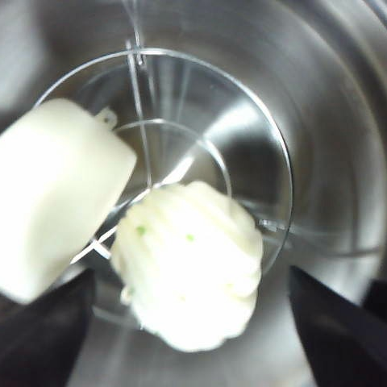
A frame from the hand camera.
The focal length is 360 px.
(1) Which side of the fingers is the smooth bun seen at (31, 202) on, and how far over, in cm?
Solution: 4.6 cm to the left
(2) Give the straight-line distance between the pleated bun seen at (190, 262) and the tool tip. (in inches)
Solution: 0.5 in
